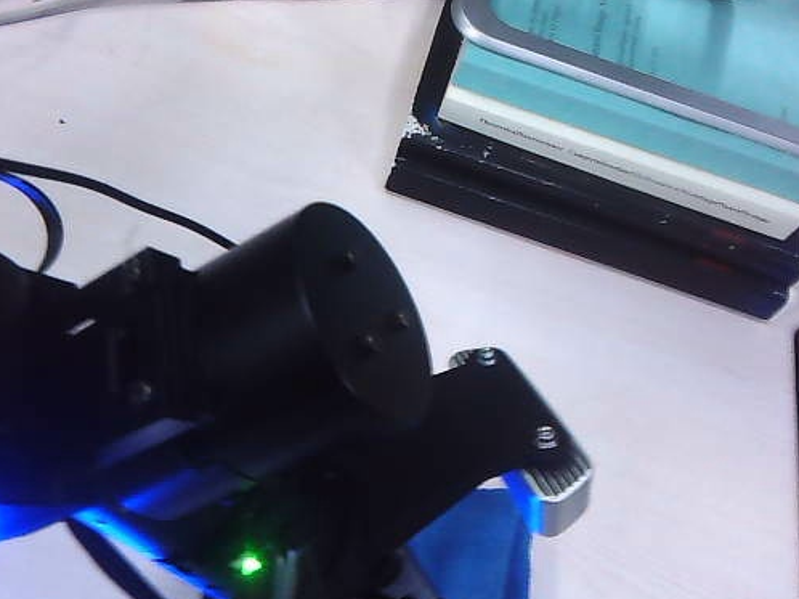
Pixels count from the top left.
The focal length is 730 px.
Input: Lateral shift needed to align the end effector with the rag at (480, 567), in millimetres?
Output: 69 millimetres to the right.
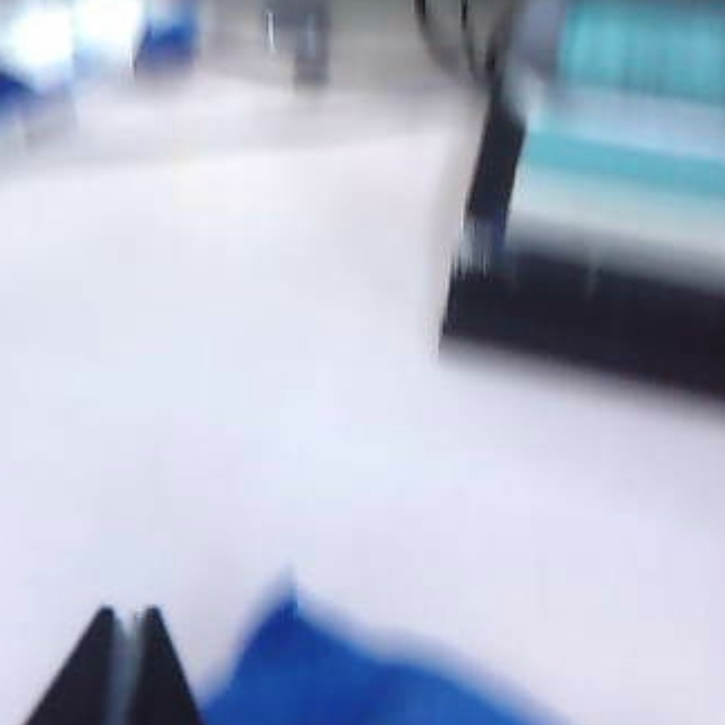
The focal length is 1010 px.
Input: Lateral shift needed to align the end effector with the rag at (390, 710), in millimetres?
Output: 54 millimetres to the right.
